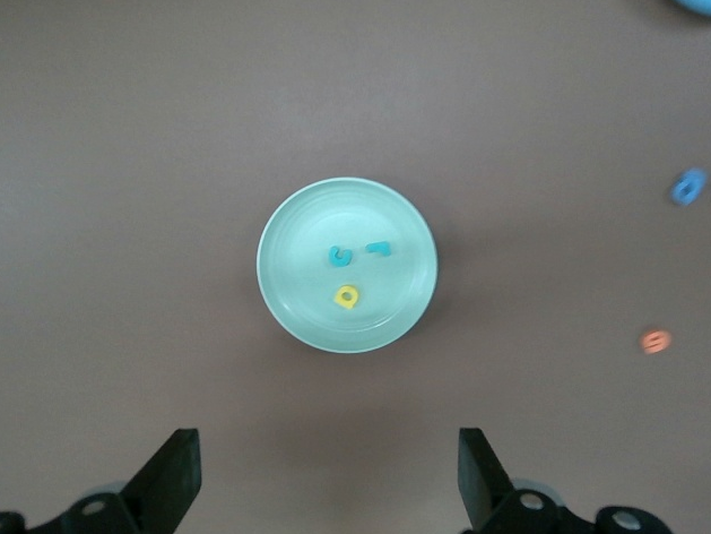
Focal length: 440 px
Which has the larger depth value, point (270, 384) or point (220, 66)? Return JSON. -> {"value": "point (270, 384)"}
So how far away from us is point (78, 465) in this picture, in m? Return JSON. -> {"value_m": 0.568}
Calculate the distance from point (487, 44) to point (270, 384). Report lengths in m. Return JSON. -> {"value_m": 0.456}
